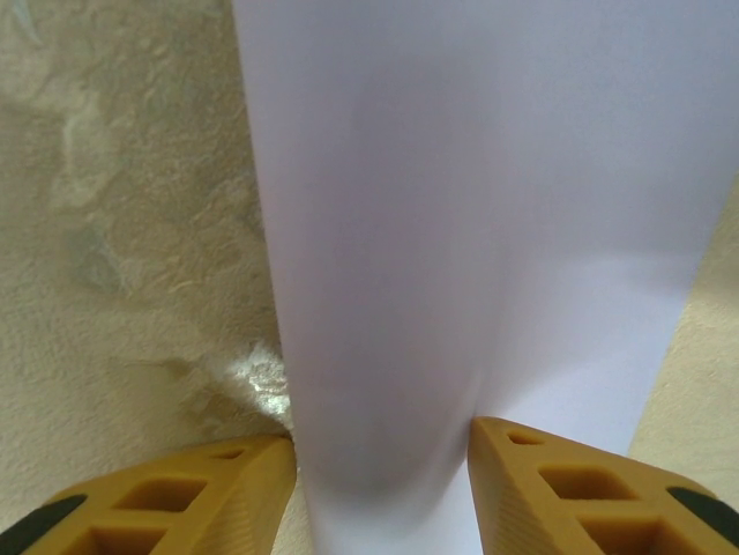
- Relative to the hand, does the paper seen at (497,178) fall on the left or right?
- Confirmed: right.
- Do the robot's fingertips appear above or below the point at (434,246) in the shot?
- The robot's fingertips appear below the point at (434,246) in the shot.
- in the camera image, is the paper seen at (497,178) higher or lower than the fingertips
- The paper seen at (497,178) is higher in the camera image.
